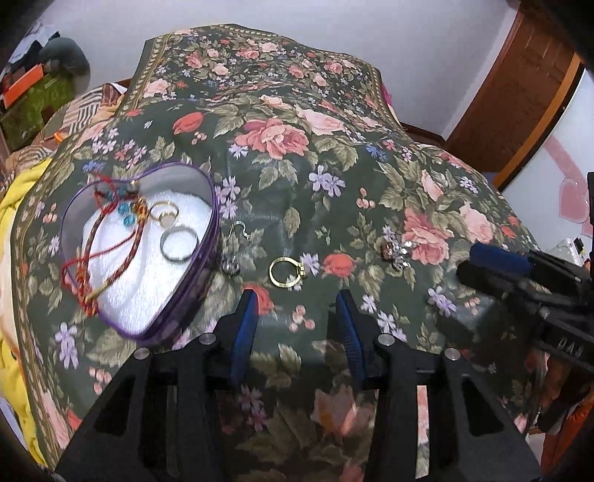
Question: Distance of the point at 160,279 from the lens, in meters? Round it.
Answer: around 0.09 meters

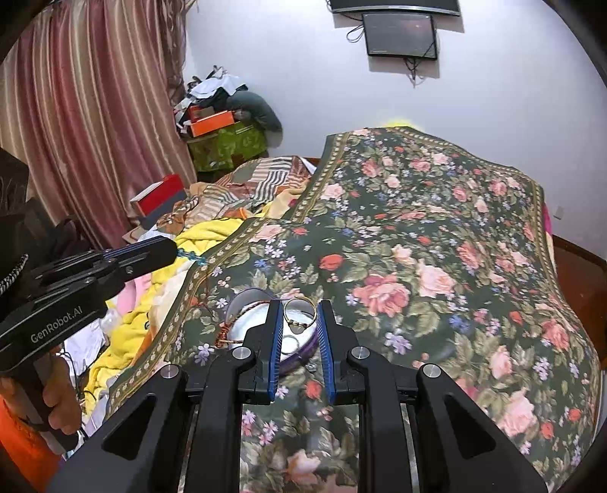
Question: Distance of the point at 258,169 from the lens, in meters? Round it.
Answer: around 1.07 meters

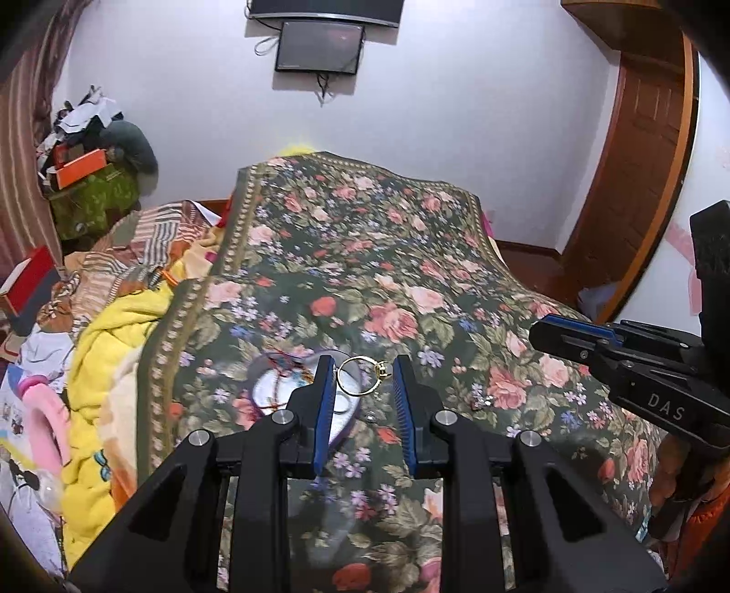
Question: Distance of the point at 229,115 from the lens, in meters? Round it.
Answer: around 1.09 meters

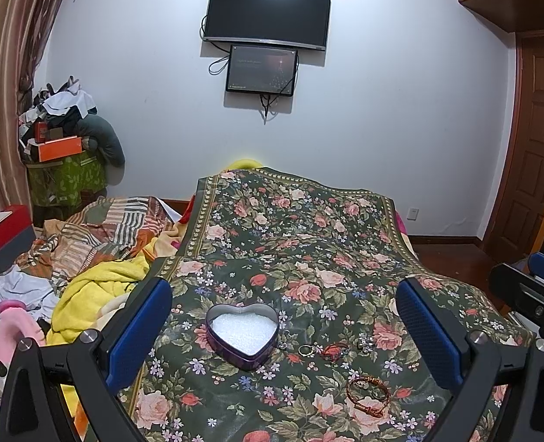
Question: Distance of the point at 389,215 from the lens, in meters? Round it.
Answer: around 0.96 meters

